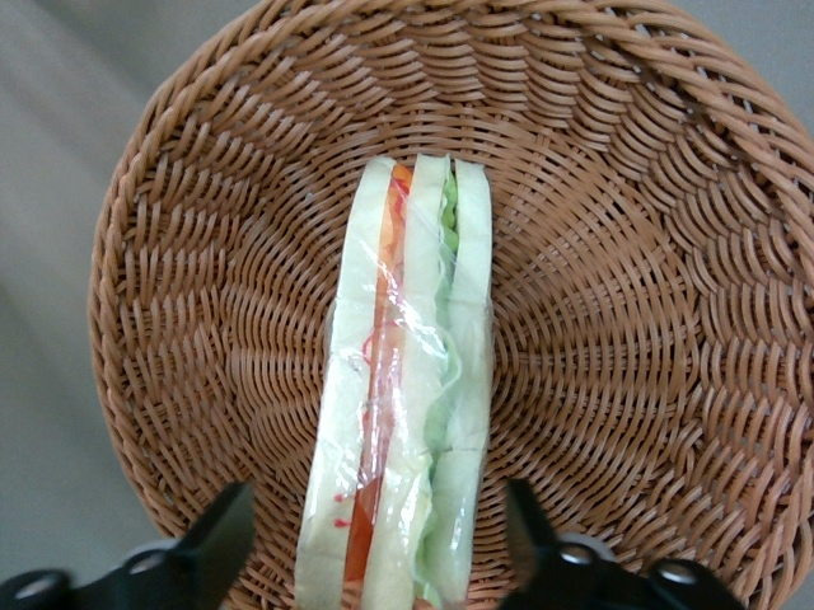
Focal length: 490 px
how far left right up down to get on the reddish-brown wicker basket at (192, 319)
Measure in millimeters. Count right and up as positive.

(-94, 35)

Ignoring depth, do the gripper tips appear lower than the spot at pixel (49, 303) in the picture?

yes

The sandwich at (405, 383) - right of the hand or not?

yes

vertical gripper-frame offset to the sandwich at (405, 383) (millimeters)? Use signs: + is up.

34

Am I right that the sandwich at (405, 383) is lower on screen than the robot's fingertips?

no

